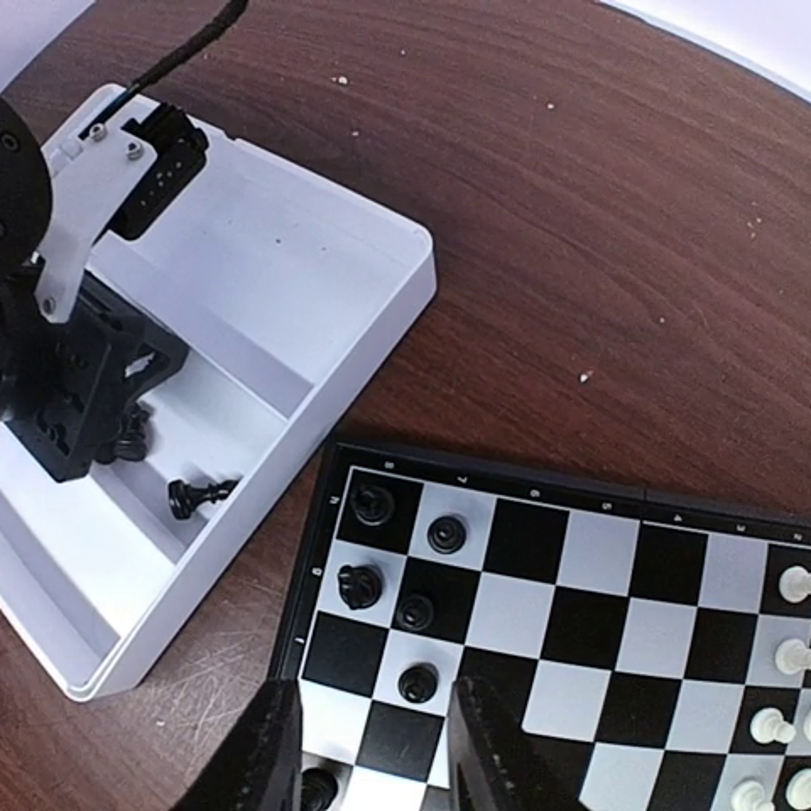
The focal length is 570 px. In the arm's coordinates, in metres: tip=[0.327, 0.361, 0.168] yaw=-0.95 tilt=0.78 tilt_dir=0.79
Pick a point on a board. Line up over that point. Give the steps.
Board: at (624, 617)
Where the gripper would land: (431, 648)
Error right in the image ≈ 0.081 m
Error up in the image ≈ 0.006 m
Image right, in the arm's axes = (cos(yaw), sin(yaw)) = (cos(-0.95), sin(-0.95)) = (0.582, -0.813)
Image up, in the arm's axes = (-sin(yaw), cos(yaw)) = (0.813, 0.582)
Move = error right × image right + error up × image up = 0.081 × (0.582, -0.813) + 0.006 × (0.813, 0.582) = (0.052, -0.062) m
New position = tip + move = (0.327, 0.361) + (0.052, -0.062) = (0.379, 0.299) m
Distance to move = √(0.052² + (-0.062)²) = 0.081 m
Lined up before the move (within 0.02 m)? 0.081 ≥ 0.02, so no
